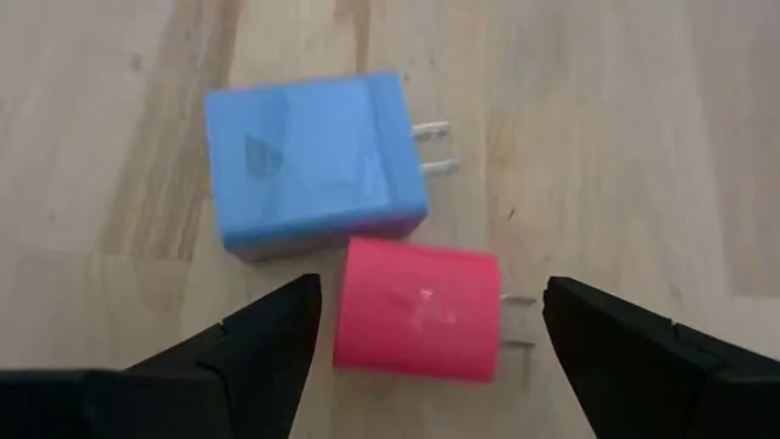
Depth estimate for the light blue charger at (315, 161), please. [centimetres] Round it. Leave out the unit. 10
How much should the hand move up or down, in its own frame, to line up with the light blue charger at (315, 161)? [centimetres] Round it. up by 3
From the jaws, how far left or right is the light blue charger at (315, 161)? [centimetres] Round it. left by 3
Is the red charger at (418, 309) less than 2.7 centimetres away from the gripper tips or not? Return a boolean. true
